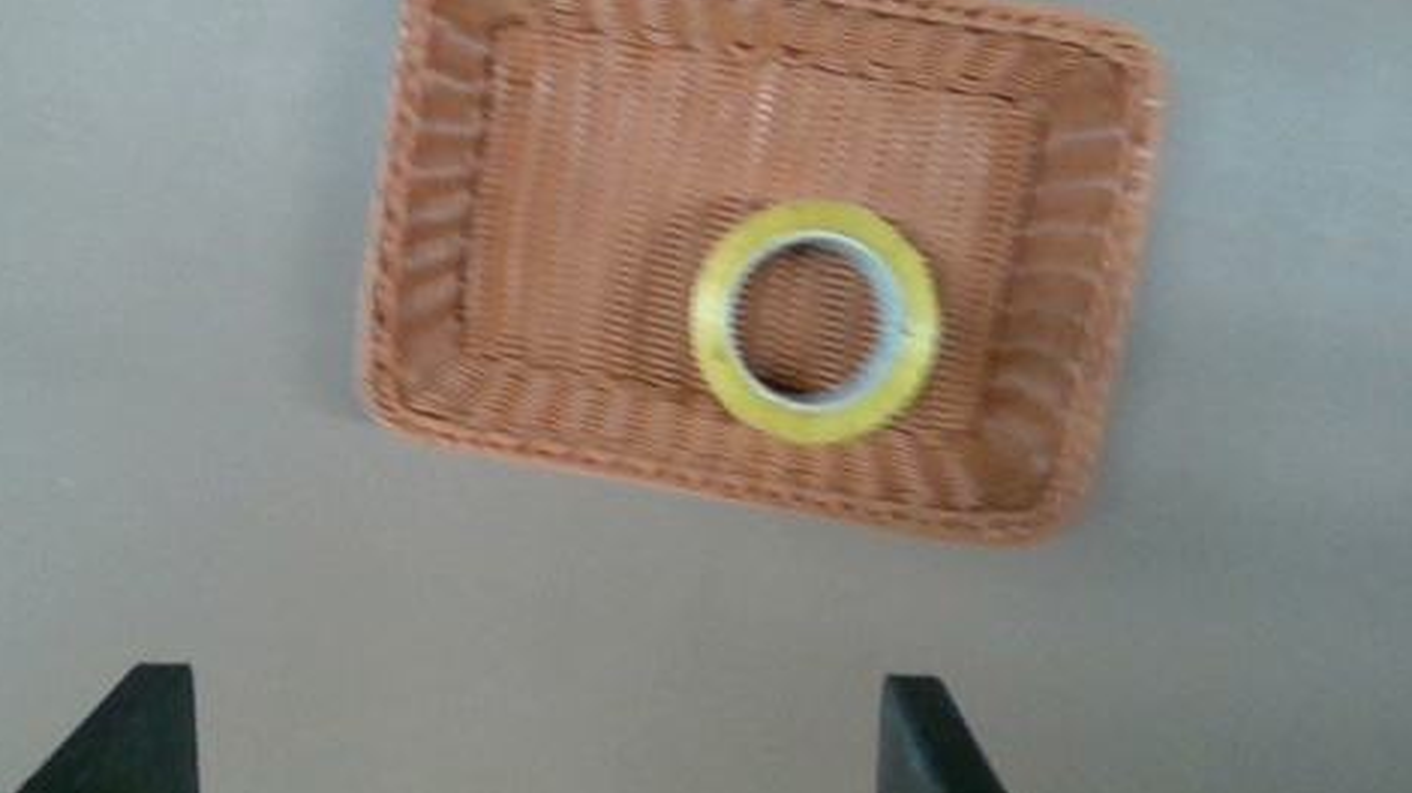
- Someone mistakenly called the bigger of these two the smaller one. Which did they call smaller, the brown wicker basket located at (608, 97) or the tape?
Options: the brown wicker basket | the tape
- the brown wicker basket
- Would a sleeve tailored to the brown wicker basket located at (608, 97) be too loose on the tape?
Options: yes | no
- yes
